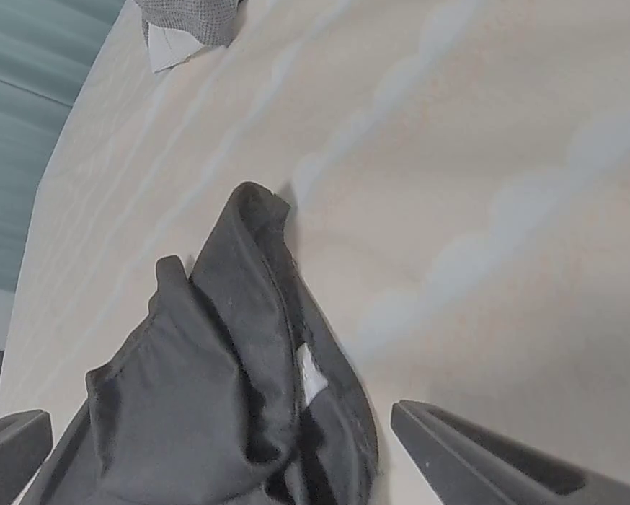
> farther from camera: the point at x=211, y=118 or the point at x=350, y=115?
point at x=211, y=118
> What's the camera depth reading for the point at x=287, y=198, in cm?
17.6
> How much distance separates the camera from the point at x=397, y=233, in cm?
13.4
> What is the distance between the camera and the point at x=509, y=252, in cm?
10.6
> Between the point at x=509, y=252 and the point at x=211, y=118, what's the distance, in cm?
21.4
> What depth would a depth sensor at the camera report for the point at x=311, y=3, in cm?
19.6
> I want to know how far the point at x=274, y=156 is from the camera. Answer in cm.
19.0
